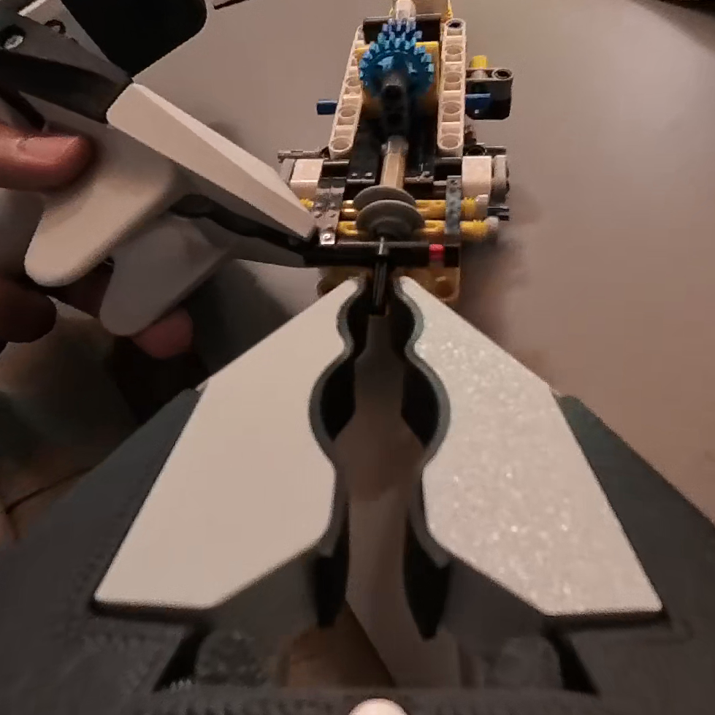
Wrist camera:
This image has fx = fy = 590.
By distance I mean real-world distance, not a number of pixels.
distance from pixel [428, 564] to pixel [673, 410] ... 12.1cm.
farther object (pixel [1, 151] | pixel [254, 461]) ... Pixel [1, 151].
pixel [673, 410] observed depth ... 16.2cm.
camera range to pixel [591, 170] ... 21.6cm.
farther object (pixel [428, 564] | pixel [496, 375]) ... Pixel [496, 375].
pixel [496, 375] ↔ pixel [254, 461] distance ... 4.2cm.
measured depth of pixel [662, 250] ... 19.1cm.
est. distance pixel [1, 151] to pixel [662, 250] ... 20.1cm.
